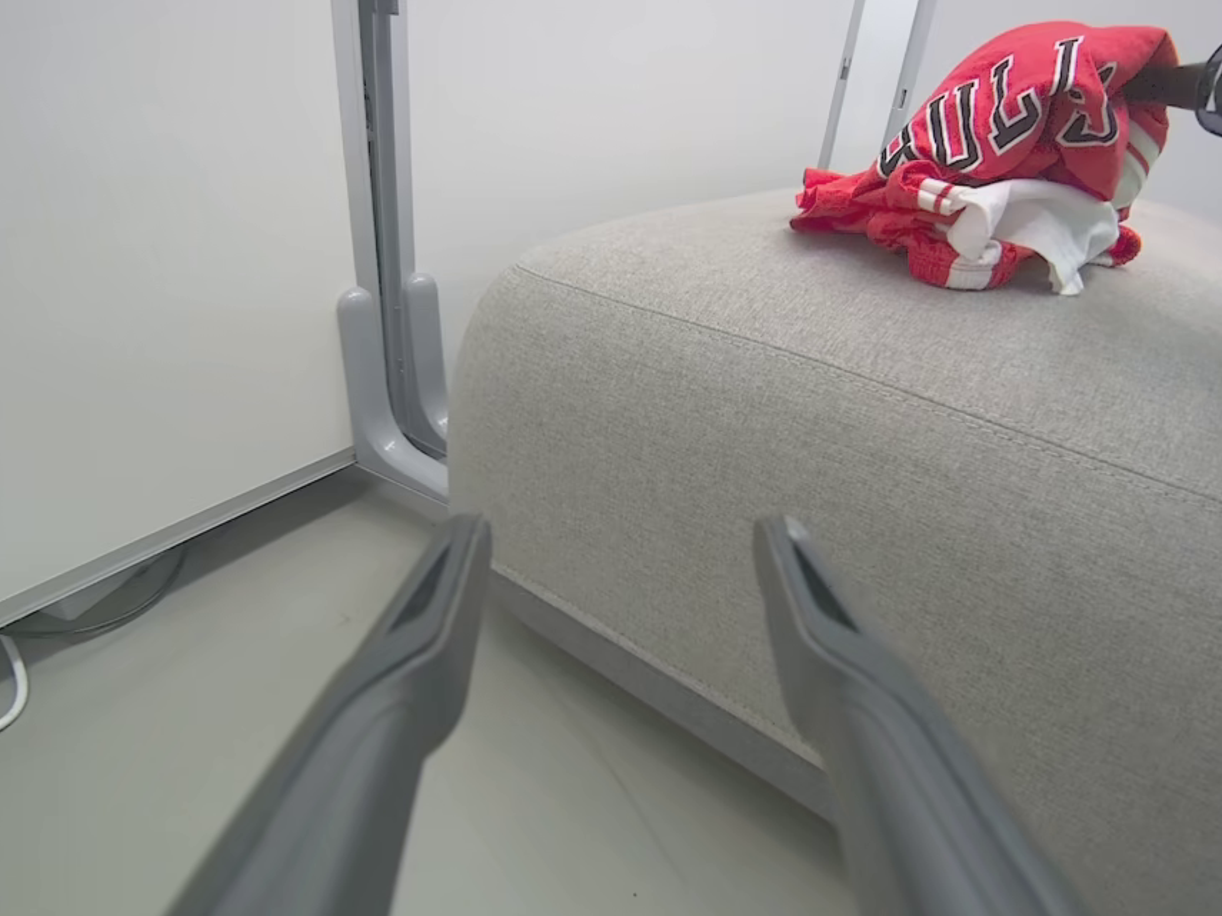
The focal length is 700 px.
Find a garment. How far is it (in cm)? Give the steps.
Position in the image: (1005, 180)
Edges: (974, 288), (991, 41)
Size in the image = √((991 - 974)² + (288 - 41)²) = 248 px
Physical size ≈ 12.5 cm
Depth = focal length · physical size / size in the image = 700 · 12.5 / 248 = 35.3 cm
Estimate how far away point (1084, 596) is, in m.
0.287
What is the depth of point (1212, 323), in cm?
38.2
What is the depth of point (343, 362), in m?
0.687
